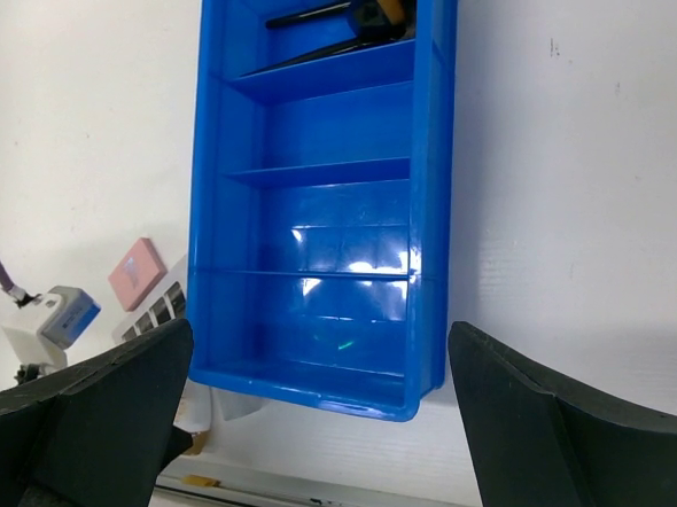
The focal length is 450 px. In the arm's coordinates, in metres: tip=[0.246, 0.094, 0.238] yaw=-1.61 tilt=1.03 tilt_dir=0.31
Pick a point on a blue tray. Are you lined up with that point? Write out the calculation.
Blue tray: at (321, 197)
Going straight down, the gripper lands at: (474, 314)
Gap right in the image ≈ -0.128 m
Gap up in the image ≈ 0.101 m
Image right, in the arm's axes = (cos(yaw), sin(yaw)) = (cos(-1.61), sin(-1.61)) = (-0.039, -0.999)
Image up, in the arm's axes = (-sin(yaw), cos(yaw)) = (0.999, -0.039)
Move = gap right × image right + gap up × image up = -0.128 × (-0.039, -0.999) + 0.101 × (0.999, -0.039) = (0.106, 0.124) m
Target = tip + move = (0.246, 0.094) + (0.106, 0.124) = (0.352, 0.218) m
Distance to move = √(0.106² + 0.124²) = 0.163 m
Lined up (within 0.02 m)? 0.163 ≥ 0.02, so no
